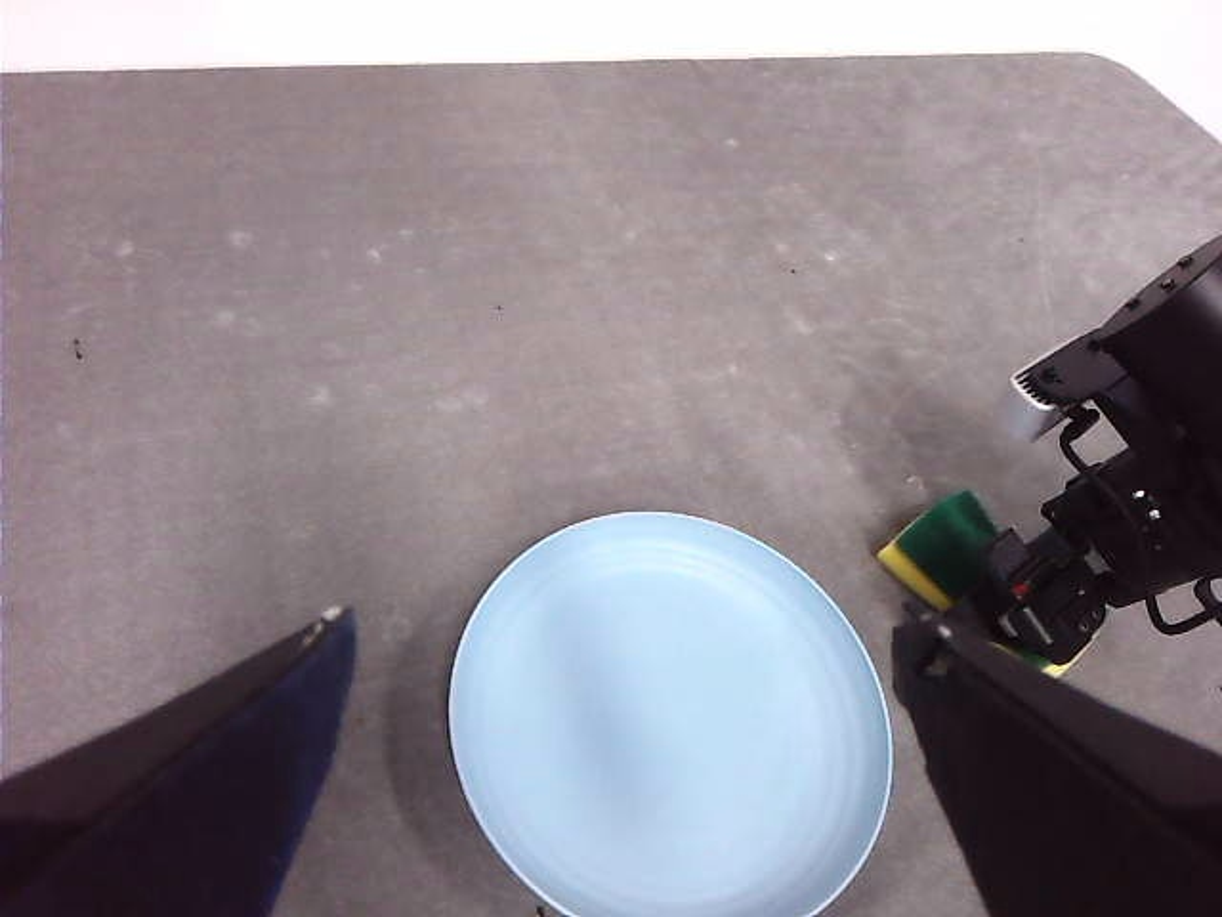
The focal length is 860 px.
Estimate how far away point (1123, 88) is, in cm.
99.6
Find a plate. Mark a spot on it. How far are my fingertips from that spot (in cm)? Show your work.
Where the fingertips would meet: pixel (625, 635), depth ≈ 13.3 cm
Plate: pixel (673, 730), depth ≈ 40.6 cm
Forward = object depth - fingertip depth = 40.6 - 13.3 = 27.3 cm
Right of the fingertips ≈ 2.2 cm
Down from the fingertips ≈ 10.0 cm
Total distance = √(forward² + right² + down²) = √(27.3² + 2.2² + 10.0²) = 29.2 cm
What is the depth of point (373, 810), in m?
0.362
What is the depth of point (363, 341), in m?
0.524
